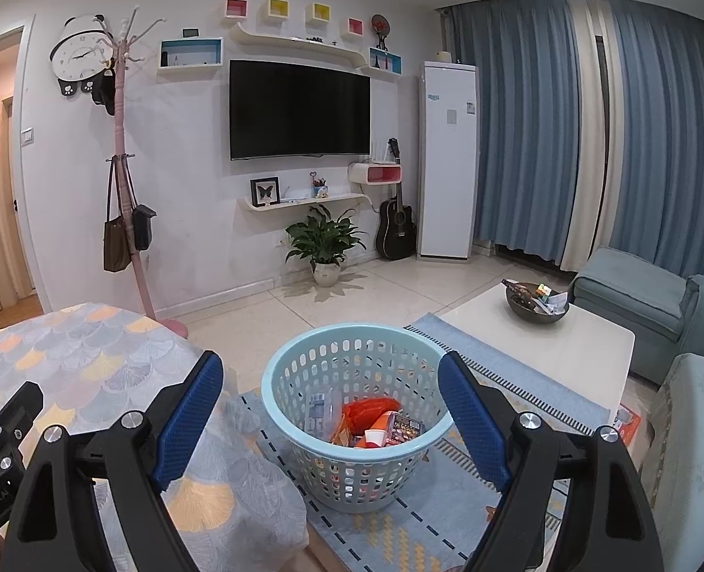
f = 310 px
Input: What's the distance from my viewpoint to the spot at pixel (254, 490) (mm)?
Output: 187 mm
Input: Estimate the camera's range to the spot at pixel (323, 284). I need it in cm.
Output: 211.6 cm
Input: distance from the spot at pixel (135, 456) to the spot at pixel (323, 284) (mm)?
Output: 2068 mm
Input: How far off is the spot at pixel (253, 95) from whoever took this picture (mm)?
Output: 1502 mm
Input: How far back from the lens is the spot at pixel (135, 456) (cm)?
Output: 5.3 cm
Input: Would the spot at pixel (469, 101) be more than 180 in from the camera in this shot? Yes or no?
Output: No
